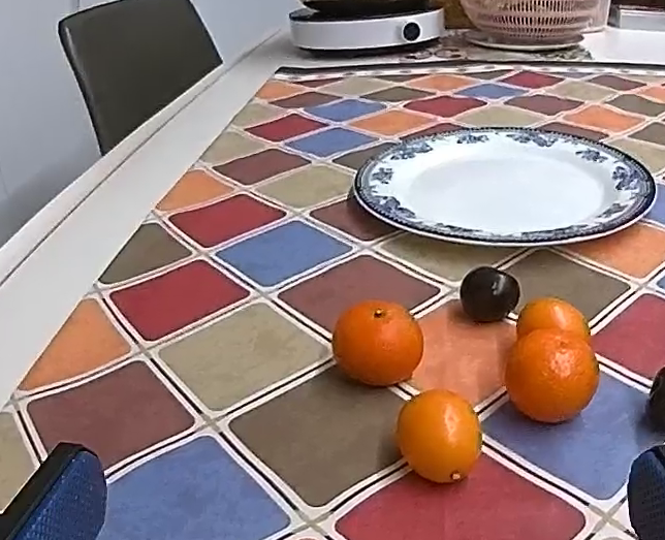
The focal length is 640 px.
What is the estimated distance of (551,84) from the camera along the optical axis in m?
0.705

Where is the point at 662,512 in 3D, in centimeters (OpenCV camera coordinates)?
(5.4, 4.0, 8.9)

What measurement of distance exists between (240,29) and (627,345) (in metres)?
2.027

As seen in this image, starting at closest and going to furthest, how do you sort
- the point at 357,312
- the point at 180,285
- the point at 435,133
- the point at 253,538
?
the point at 253,538 → the point at 357,312 → the point at 180,285 → the point at 435,133

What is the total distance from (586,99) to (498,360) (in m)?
0.472

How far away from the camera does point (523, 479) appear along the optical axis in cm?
22.6

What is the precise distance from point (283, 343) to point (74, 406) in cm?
11.1

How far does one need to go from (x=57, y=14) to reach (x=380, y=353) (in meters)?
1.320

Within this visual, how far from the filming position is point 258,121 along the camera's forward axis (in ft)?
2.188

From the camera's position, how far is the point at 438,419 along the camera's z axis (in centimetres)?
22.5

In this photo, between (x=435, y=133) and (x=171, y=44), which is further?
(x=171, y=44)

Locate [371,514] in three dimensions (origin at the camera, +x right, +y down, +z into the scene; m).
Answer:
(0.014, 0.090, 0.221)

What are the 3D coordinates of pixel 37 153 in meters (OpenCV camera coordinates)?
(-0.624, -0.244, 1.224)

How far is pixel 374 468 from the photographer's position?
0.793 ft

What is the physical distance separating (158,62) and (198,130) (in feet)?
1.447

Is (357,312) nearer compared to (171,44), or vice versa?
(357,312)

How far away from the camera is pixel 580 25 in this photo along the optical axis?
838 millimetres

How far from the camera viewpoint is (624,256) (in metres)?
0.358

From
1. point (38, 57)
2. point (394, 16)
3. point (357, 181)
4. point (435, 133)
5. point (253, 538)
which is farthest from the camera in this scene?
point (38, 57)

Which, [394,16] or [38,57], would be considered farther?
[38,57]

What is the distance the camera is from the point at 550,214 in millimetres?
409

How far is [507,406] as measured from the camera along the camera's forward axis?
26.2 centimetres

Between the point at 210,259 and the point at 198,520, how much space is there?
209mm
